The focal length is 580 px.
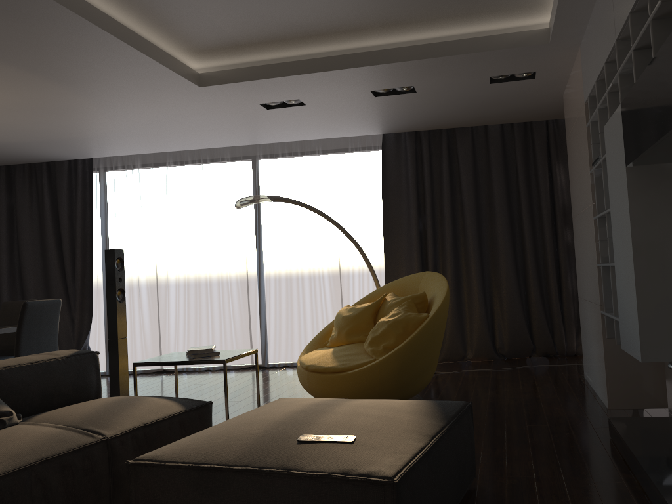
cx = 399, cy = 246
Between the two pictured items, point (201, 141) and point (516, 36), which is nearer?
point (516, 36)

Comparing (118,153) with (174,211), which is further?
(174,211)

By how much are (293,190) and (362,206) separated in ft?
2.82

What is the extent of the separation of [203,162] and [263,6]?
3.61m

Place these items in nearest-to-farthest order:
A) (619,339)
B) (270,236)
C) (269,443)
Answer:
(269,443) < (619,339) < (270,236)

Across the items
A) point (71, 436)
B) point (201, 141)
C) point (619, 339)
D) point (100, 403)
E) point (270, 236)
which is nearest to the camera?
point (71, 436)

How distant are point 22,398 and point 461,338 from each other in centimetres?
423

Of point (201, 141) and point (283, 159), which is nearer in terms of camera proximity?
point (201, 141)

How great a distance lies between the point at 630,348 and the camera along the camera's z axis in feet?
9.94

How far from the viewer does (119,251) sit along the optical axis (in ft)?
12.4

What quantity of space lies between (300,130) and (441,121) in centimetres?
143

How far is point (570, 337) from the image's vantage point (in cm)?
612

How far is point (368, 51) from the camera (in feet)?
13.6

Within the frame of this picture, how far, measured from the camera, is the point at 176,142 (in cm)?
599

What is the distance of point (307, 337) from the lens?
6624 mm

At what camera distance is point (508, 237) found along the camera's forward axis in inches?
241

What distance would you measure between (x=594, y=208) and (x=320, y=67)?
219cm

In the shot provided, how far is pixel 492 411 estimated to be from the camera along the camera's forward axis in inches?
159

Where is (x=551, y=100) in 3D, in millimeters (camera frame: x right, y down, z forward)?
(1393, -1338, 5283)

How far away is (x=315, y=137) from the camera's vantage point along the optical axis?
615cm

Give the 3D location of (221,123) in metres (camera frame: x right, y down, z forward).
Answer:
(-1.66, -1.15, 5.38)

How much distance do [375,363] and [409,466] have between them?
6.56ft

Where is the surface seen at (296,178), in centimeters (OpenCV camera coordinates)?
(-119, -79, 670)
